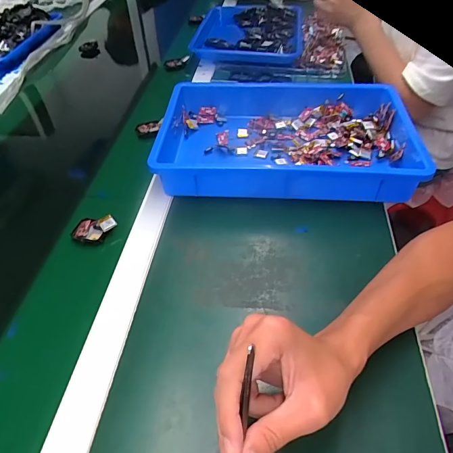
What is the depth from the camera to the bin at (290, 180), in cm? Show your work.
Edge pixels: (148, 155), (435, 164)
True span parallel to the image plane ≈ 45.5 cm
Apparent span = √((435 - 148)² + (164 - 155)²) = 287 px
Focal length ≈ 380 px
Depth = focal length · true span / apparent span = 380 · 45.5 / 287 = 60.2 cm
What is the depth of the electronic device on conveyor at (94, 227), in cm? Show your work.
Edge pixels: (71, 232), (117, 225)
True span parallel to the image plane ≈ 6.2 cm
Apparent span = √((117 - 71)² + (232 - 225)²) = 47 px
Depth = focal length · true span / apparent span = 380 · 6.2 / 47 = 50.1 cm
